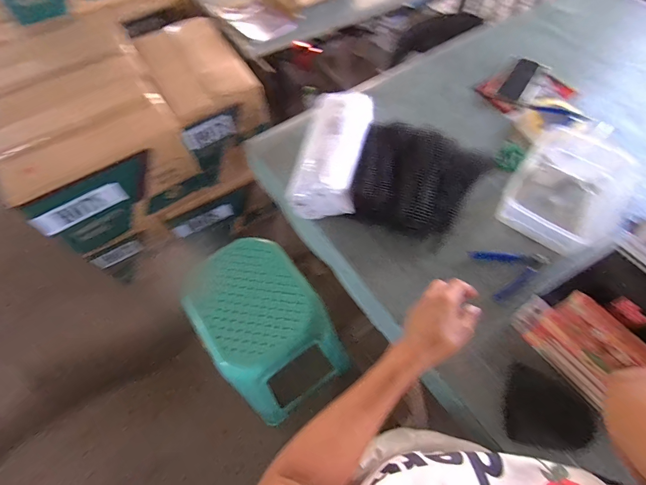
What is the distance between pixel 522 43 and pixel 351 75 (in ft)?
3.785

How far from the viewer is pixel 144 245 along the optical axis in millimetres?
1254

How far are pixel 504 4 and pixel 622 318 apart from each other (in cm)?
249.9

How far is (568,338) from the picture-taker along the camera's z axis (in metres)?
0.482

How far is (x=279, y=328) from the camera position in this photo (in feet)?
2.593

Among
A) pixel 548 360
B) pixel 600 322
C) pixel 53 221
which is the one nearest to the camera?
pixel 600 322

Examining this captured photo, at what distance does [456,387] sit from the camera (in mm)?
490

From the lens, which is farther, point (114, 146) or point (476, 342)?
point (114, 146)

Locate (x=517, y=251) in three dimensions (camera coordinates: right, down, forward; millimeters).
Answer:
(338, 16, 585)

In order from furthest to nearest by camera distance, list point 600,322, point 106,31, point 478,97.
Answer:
point 106,31, point 478,97, point 600,322

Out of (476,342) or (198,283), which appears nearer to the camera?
(476,342)

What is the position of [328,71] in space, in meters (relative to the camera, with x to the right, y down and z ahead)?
(0.031, -1.001, 1.975)

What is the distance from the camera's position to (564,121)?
0.694 m

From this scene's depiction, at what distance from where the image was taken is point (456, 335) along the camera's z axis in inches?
14.89

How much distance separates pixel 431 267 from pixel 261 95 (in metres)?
0.784

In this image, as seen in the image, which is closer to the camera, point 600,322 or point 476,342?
point 600,322

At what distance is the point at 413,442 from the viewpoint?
430 millimetres

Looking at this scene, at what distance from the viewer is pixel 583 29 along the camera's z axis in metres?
0.933

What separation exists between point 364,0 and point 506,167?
955 mm

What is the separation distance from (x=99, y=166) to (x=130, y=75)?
0.335 metres

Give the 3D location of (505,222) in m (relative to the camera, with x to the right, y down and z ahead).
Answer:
(0.332, -0.036, 0.611)

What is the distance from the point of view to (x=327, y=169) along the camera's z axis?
21.68 inches

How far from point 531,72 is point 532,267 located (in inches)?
20.96
